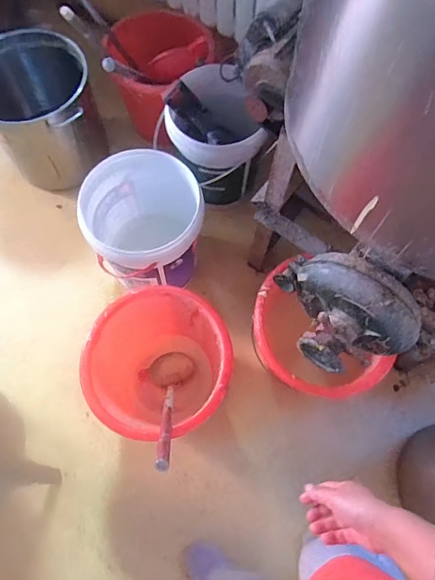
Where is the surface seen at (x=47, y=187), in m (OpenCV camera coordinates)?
(-0.557, -0.333, 1.402)

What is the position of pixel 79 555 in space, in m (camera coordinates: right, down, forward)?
(-0.343, 0.657, 1.062)

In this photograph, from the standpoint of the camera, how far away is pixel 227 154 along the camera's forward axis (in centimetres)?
118.5

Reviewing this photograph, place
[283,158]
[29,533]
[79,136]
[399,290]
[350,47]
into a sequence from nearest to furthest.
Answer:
[350,47], [399,290], [283,158], [29,533], [79,136]

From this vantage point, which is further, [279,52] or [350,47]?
[279,52]

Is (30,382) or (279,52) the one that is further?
(30,382)

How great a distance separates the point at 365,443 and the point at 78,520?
756 mm

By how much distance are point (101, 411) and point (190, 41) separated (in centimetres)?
111.6

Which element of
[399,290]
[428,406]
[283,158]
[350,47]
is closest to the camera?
[350,47]

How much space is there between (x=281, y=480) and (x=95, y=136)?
115.4cm

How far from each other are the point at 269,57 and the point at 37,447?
3.606ft

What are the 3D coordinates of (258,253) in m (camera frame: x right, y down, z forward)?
(0.114, -0.103, 1.193)

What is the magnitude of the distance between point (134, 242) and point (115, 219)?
10.9 centimetres

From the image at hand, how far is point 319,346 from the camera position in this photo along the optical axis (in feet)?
2.392

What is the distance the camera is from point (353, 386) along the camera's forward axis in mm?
942

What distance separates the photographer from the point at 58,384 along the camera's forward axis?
3.850ft

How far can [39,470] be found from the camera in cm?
107.9

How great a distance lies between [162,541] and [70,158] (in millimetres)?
1119

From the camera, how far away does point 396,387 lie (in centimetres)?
117.1

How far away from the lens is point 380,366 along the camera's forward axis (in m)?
0.941

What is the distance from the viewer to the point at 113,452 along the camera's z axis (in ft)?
3.699

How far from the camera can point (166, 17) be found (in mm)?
1295

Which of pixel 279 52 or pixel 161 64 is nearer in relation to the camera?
pixel 279 52
